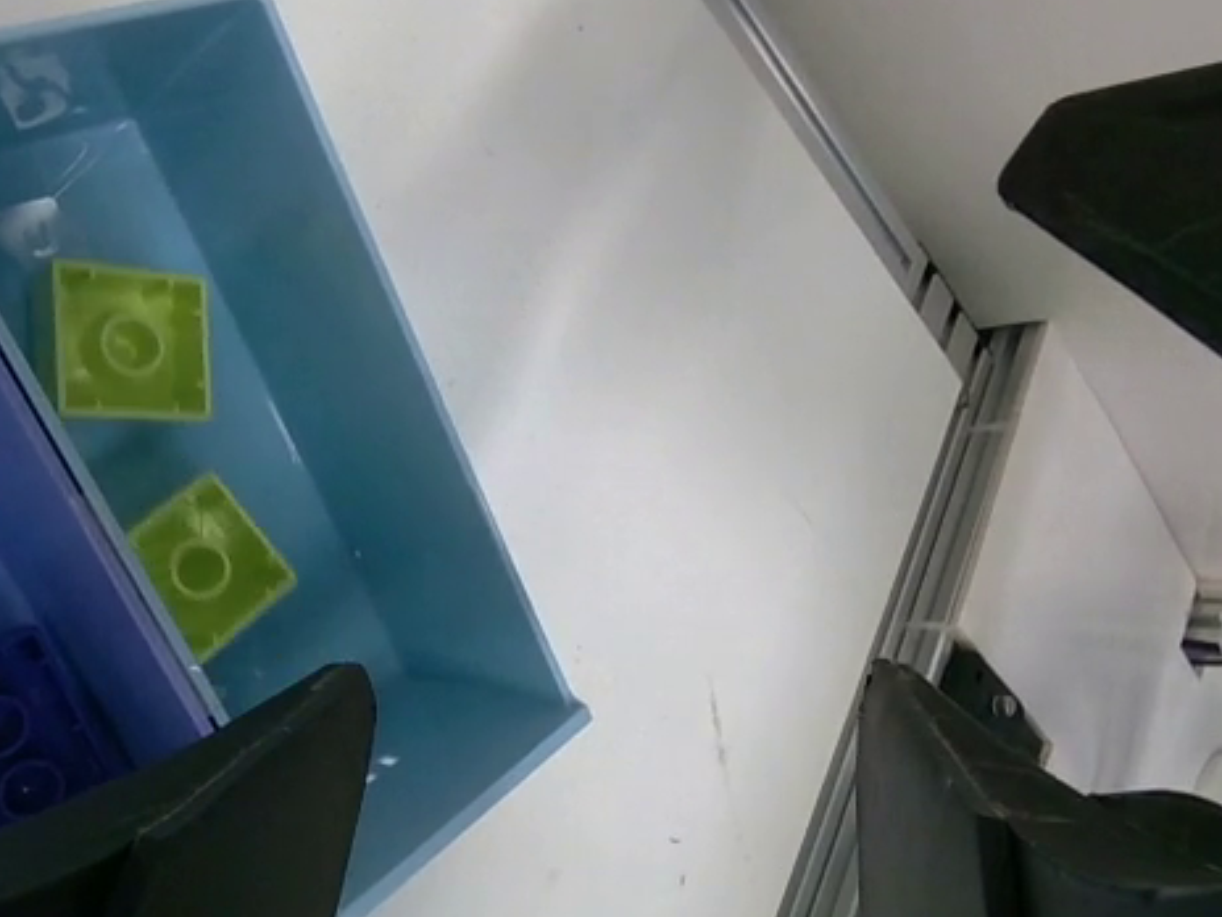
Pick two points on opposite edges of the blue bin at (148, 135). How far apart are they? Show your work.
Physical size ≈ 16.4 cm
Opposite edges: (50, 25), (492, 801)
Size in the image = sqrt((492 - 50)^2 + (801 - 25)^2) = 893 px
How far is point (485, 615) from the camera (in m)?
0.248
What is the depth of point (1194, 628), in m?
0.697
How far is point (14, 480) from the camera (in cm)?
18.5
